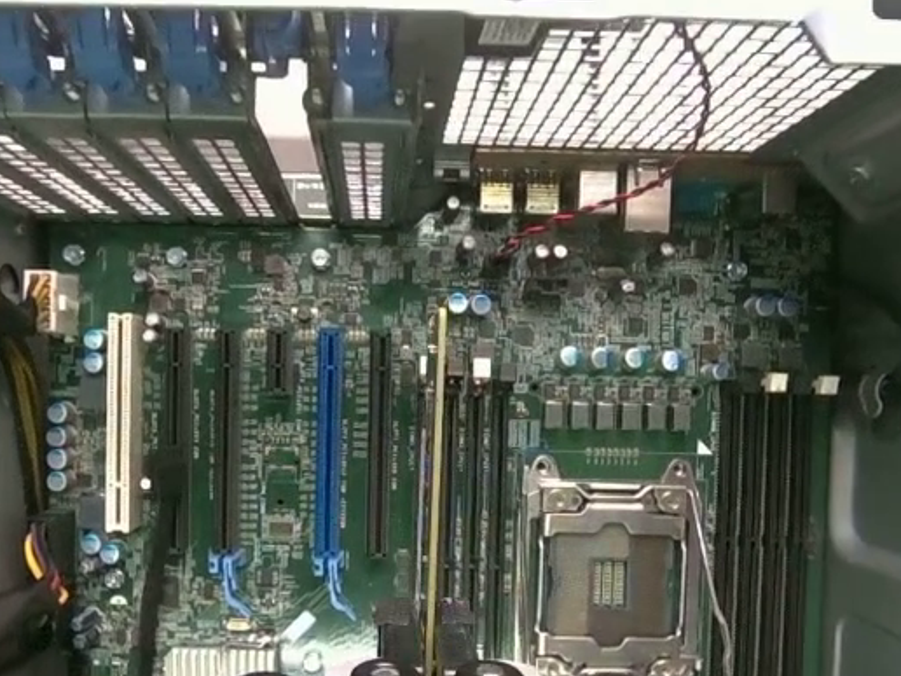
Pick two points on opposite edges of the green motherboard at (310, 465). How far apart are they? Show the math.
True span: about 27.2 cm
Endpoints: (57, 483), (721, 436)
Span in pixels = sqrt((721 - 57)^2 + (483 - 436)^2) = 666 px
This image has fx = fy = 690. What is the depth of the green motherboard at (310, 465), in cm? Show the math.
Distance from the camera = focal length * true span / span in pixels = 690 * 27.2 / 666 = 28.2 cm
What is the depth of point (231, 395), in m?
0.278
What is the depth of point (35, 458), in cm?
27.4
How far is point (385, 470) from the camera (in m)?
0.275
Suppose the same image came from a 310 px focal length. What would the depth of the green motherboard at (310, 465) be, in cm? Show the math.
Distance from the camera = focal length * true span / span in pixels = 310 * 27.2 / 666 = 12.7 cm
